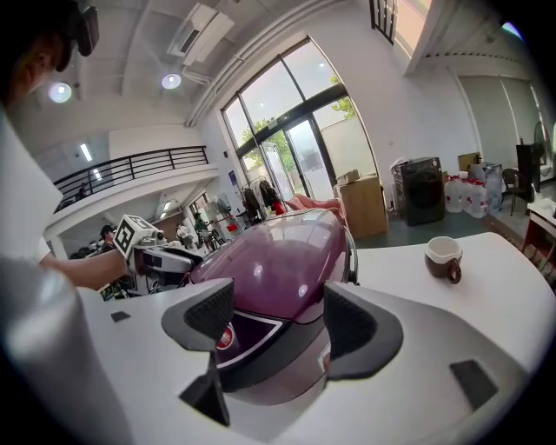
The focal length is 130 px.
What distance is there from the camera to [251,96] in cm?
300.7

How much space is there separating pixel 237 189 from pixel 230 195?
0.478 meters

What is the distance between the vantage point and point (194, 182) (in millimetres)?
3918

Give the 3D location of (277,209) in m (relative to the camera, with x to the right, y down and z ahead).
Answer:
(-0.028, -0.243, 3.501)

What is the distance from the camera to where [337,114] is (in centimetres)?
223.5

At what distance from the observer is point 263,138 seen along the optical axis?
10.864 feet

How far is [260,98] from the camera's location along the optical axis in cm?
291.9

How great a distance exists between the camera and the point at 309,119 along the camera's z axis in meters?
2.547

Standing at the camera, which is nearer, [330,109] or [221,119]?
[330,109]

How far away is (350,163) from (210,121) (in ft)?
15.184

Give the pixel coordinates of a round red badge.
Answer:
(223, 337)

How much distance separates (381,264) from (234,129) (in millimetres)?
4894

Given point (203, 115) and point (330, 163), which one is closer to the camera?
point (330, 163)

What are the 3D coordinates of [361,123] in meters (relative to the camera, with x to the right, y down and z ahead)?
(1.634, -1.852, 2.007)

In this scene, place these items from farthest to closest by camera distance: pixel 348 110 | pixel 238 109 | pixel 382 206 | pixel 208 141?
pixel 208 141 → pixel 238 109 → pixel 348 110 → pixel 382 206

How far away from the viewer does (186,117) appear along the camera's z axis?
3645 mm

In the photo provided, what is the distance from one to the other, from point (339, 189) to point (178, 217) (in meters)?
7.437

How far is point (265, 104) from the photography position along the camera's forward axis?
9.602 ft
